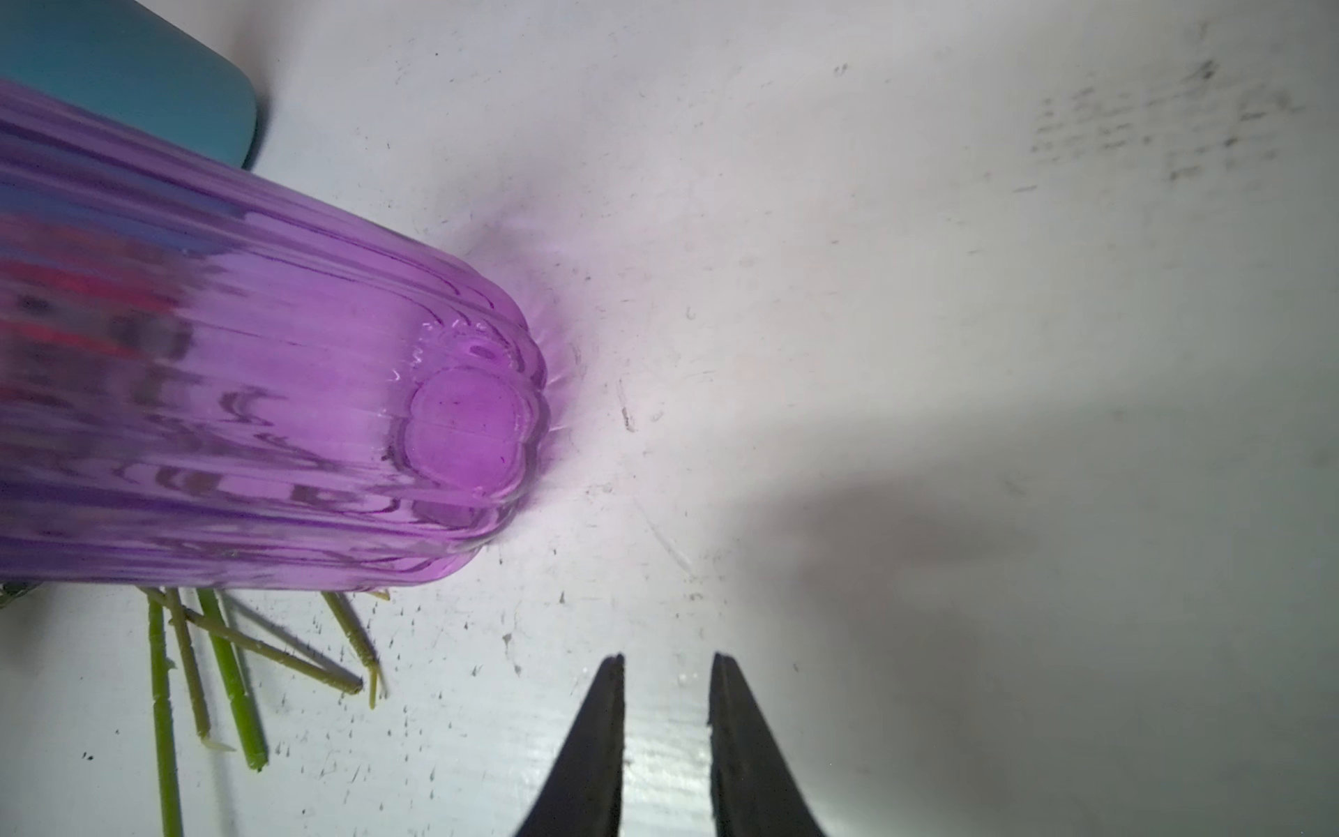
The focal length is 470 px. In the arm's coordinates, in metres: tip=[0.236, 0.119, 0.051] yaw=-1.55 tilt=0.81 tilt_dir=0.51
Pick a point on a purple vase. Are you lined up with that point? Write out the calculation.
Purple vase: at (276, 413)
Where the gripper would land if it went straight down: (726, 638)
Offset right in the picture: about -0.075 m
Offset up in the picture: about 0.051 m
Picture right, in the arm's axes = (cos(yaw), sin(yaw)) = (cos(-1.55), sin(-1.55)) = (0.021, -1.000)
Picture up, in the arm's axes = (-sin(yaw), cos(yaw)) = (1.000, 0.021)
Move = offset right * picture right + offset up * picture up = -0.075 * (0.021, -1.000) + 0.051 * (1.000, 0.021) = (0.049, 0.076) m
Target = tip + move = (0.236, 0.119) + (0.049, 0.076) = (0.285, 0.195) m
Length of the move = sqrt(0.049^2 + 0.076^2) = 0.090 m
Lined up (within 0.02 m)? 0.090 >= 0.02, so no
